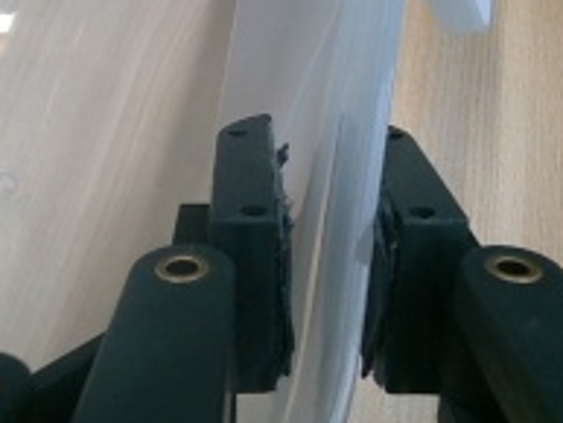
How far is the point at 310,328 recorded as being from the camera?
91 millimetres

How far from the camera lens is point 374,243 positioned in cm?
8.9

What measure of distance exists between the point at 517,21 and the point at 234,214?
17.7cm

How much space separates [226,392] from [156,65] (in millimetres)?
148

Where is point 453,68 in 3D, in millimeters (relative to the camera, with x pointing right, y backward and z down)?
(57, -210, -48)

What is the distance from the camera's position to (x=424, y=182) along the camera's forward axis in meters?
0.094

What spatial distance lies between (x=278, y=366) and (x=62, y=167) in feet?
0.363

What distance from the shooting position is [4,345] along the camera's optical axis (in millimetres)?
156

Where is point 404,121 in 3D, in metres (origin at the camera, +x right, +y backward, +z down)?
(0.038, -0.199, -0.029)

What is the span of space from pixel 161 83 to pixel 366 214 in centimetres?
11.7

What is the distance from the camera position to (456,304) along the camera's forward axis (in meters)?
0.078

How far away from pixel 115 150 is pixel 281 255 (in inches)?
4.20

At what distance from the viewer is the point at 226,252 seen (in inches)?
3.30

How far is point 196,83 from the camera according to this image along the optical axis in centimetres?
19.2

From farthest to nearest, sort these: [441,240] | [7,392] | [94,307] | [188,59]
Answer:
[188,59]
[94,307]
[441,240]
[7,392]

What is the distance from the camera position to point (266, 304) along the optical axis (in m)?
0.086

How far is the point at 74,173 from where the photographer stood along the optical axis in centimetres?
17.5

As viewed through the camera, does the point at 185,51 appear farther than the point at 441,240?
Yes

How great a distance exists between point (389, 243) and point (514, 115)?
0.460 feet

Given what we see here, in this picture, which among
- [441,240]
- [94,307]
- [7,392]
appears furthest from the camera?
[94,307]

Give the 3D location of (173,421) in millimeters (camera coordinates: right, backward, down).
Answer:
(-9, -56, 18)

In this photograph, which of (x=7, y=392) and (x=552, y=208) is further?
(x=552, y=208)
